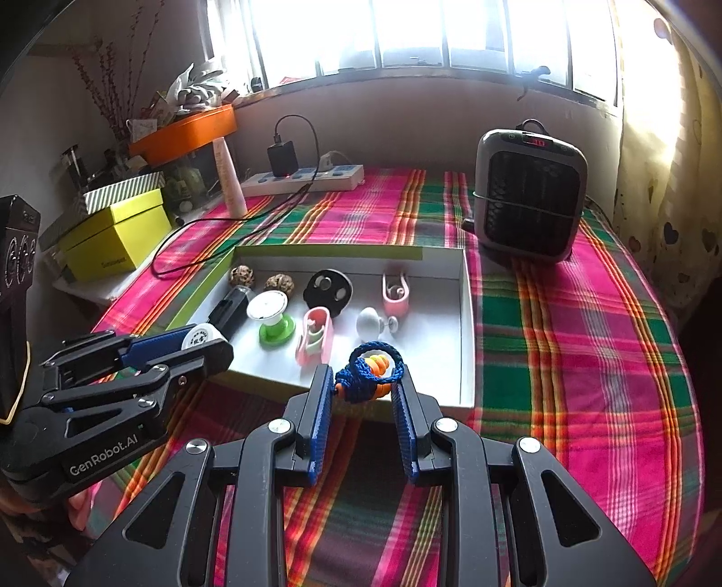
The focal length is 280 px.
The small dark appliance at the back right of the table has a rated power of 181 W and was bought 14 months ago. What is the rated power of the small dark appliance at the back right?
Its rated power is 181 W.
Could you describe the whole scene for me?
A table covered in a bright plaid cloth stands near a sunny window, with a shallow box of small items in the middle and a small dark appliance at the back right. A gripper in the foreground holds a blue cord loop and something orange, while another gripper marked GenRobot.AI reaches in from the left. A power strip, a yellow box and an orange-lidded container are also around the back and left side.
Which of these is closer to the viewer: the point at column 504, row 464 or the point at column 418, row 148? Answer in a sentence.
In the depth comparison of the point at column 504, row 464 and the point at column 418, row 148, the closer one is the point at column 504, row 464.
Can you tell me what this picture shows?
Two black grippers reach over a table with a colorful plaid cloth, where a shallow white-lined box holds an assortment of small objects.
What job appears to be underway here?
Handling small objects at a box
Say the depth of the plaid cloth at column 586, row 361. (Unit: centimetres) Roughly is fine. Answer in a sentence.
From where the picture was taken, the plaid cloth at column 586, row 361 is about 16 centimetres away.
